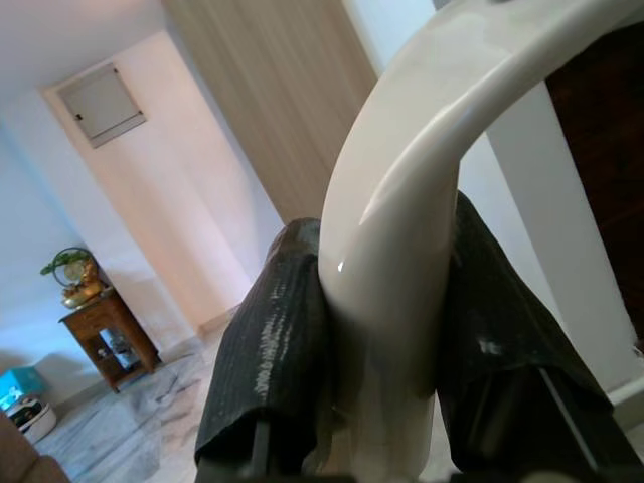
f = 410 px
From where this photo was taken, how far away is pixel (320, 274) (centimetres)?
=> 6.7
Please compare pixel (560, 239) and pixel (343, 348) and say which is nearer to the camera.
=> pixel (343, 348)
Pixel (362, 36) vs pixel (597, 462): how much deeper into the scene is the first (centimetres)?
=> 95.4
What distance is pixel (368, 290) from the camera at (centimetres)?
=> 6.0
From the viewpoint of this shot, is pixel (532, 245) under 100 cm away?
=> Yes.
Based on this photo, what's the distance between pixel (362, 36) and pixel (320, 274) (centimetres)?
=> 108.5
